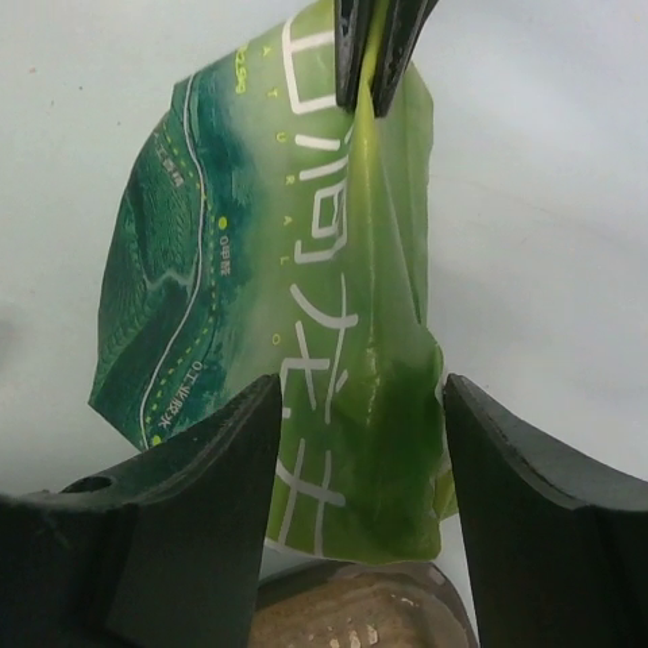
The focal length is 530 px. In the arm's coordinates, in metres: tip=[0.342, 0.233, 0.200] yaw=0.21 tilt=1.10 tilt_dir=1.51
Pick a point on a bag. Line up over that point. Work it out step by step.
Bag: pixel (270, 243)
Spot straight below the gripper: (361, 387)
Offset right in the picture ≈ -0.015 m
Offset up in the picture ≈ 0.050 m
Picture right, in the arm's axes = (cos(yaw), sin(yaw)) = (cos(0.21), sin(0.21)) = (0.978, 0.208)
Picture up, in the arm's axes = (-sin(yaw), cos(yaw)) = (-0.208, 0.978)
Move = offset right * picture right + offset up * picture up = -0.015 * (0.978, 0.208) + 0.050 * (-0.208, 0.978) = (-0.025, 0.046) m
Target = tip + move = (0.342, 0.233) + (-0.025, 0.046) = (0.317, 0.279) m
Distance to move = sqrt((-0.025)^2 + 0.046^2) = 0.052 m
Lined up already (within 0.02 m)? 0.052 >= 0.02, so no
